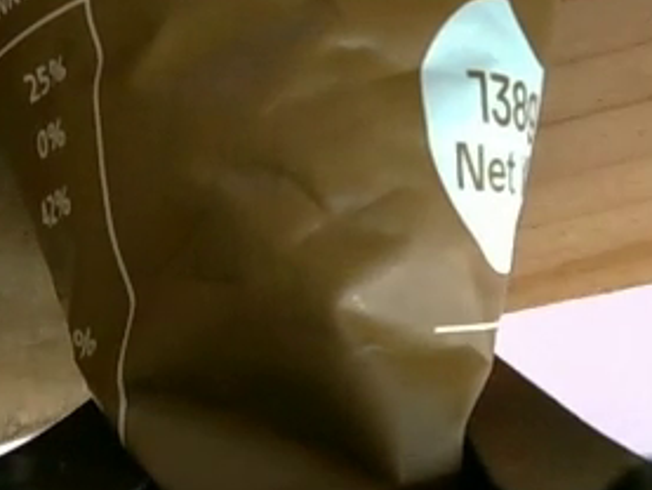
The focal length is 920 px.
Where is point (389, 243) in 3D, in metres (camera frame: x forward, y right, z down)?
(0.086, 0.006, 0.000)

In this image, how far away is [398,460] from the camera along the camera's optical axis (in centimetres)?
8.8

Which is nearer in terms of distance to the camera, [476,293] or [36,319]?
[476,293]

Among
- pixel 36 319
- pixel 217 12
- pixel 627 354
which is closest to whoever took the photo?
pixel 217 12

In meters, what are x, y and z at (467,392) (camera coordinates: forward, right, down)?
(0.093, 0.014, 0.015)

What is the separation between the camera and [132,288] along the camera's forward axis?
90mm

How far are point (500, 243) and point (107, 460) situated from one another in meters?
0.043

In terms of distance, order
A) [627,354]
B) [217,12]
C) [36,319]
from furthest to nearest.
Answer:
[627,354], [36,319], [217,12]

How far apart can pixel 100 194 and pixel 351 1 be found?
3.0 centimetres

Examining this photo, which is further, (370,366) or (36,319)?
(36,319)

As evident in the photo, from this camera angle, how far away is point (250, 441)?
8.7cm

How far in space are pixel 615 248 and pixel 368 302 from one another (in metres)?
0.157

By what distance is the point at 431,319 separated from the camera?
3.50 inches

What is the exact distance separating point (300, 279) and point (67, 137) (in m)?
0.027

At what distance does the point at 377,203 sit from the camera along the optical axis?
0.086 metres

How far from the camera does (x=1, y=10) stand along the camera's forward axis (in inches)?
3.59

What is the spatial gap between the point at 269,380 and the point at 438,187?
2.4cm

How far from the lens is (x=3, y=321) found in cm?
17.4

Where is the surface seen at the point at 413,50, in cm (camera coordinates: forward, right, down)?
(8.7, 0.8, -1.9)

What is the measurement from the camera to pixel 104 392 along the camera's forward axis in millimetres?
95

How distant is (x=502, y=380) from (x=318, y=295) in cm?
2.6

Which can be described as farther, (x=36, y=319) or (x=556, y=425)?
(x=36, y=319)

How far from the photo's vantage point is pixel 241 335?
0.282 feet
